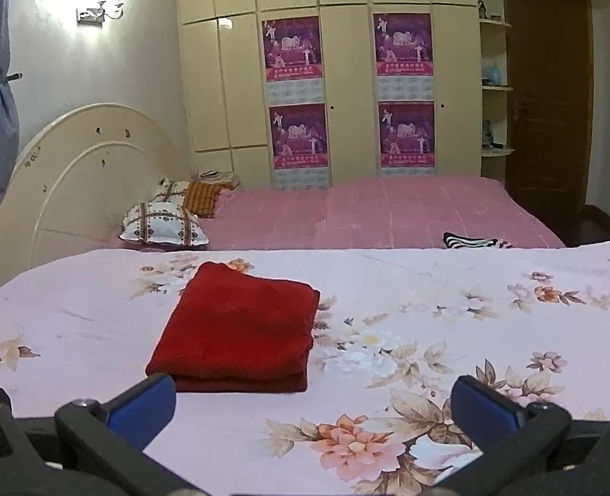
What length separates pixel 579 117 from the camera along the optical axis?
2.84 metres

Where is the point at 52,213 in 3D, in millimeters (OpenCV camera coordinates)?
(-966, -144, 1430)

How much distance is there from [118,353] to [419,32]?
2637 millimetres

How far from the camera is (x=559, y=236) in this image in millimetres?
2749

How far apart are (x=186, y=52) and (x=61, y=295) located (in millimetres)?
2406

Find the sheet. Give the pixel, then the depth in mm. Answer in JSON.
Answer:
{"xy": [583, 323], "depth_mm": 553}

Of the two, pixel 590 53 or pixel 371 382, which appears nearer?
pixel 371 382

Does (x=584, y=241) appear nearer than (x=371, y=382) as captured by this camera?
No

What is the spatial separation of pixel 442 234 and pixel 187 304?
3.701ft

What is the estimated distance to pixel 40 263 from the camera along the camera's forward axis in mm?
1348

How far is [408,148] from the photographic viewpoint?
9.115ft

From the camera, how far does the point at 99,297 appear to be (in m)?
0.75

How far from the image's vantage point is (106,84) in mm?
1859

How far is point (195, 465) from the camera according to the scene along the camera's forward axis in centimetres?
39.5

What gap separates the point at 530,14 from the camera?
2590 mm

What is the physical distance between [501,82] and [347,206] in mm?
1930

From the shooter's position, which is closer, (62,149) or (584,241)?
(62,149)

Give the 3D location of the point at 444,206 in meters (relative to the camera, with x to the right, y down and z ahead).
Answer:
(0.613, -0.188, 1.811)
